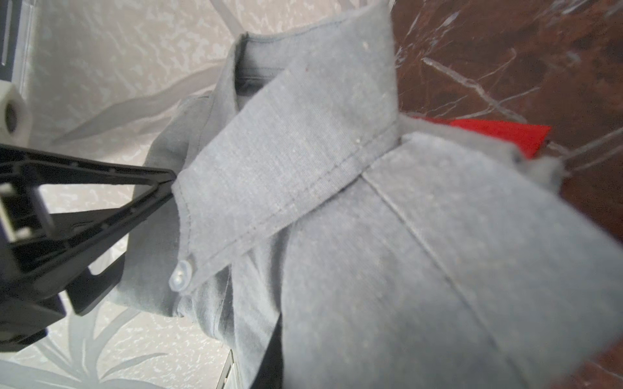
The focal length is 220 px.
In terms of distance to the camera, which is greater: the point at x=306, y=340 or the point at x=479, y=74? point at x=479, y=74
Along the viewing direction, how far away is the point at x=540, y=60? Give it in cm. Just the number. 14.0
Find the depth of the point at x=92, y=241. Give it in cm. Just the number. 10.0
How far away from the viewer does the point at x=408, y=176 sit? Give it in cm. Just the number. 6.3
